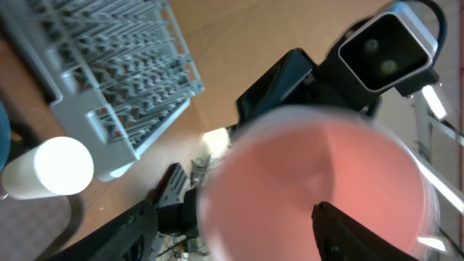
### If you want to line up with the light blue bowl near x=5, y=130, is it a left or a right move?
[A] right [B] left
[B] left

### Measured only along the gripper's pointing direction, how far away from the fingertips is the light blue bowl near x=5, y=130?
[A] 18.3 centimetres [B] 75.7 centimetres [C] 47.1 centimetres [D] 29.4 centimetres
[A] 18.3 centimetres

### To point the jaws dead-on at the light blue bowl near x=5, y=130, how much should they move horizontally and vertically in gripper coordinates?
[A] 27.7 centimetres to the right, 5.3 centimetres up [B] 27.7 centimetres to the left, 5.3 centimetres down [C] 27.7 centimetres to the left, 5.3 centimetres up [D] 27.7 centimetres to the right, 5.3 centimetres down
[B] 27.7 centimetres to the left, 5.3 centimetres down

